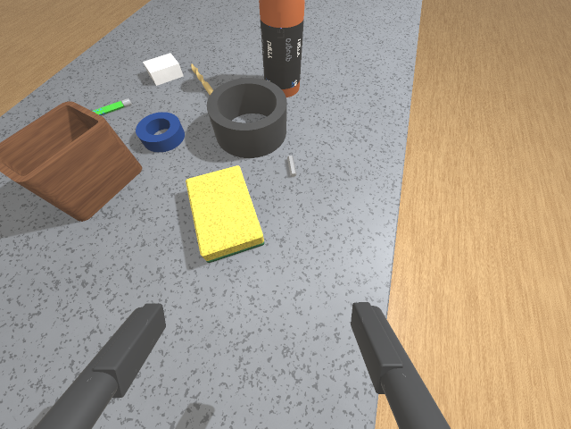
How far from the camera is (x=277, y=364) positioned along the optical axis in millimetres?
215

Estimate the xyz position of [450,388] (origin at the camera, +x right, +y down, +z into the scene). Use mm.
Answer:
(623, 656, 921)

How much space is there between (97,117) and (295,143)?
0.228 meters

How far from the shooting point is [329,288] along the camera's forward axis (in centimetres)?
24.7

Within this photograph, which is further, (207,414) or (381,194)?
(381,194)

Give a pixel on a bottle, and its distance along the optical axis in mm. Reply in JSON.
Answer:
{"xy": [282, 42], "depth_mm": 318}

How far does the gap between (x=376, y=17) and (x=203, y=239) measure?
0.590 meters

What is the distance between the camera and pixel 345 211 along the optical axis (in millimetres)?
290

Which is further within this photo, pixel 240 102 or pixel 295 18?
pixel 240 102

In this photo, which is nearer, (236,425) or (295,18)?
(236,425)

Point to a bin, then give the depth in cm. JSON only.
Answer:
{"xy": [74, 166], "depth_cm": 24.3}

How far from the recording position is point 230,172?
28.5 cm

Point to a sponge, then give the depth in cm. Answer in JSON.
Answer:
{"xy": [223, 214], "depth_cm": 25.8}

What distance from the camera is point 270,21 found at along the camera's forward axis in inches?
11.82

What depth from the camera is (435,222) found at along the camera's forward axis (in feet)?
4.125

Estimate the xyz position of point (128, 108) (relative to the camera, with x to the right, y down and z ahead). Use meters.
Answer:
(-0.242, -0.162, 0.374)

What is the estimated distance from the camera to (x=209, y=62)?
0.435 m

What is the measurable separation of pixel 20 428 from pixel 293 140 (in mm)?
383

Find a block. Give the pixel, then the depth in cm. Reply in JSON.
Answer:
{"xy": [163, 69], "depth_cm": 38.9}

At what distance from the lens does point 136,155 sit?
0.329 metres

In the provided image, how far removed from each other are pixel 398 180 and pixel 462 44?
264.5cm
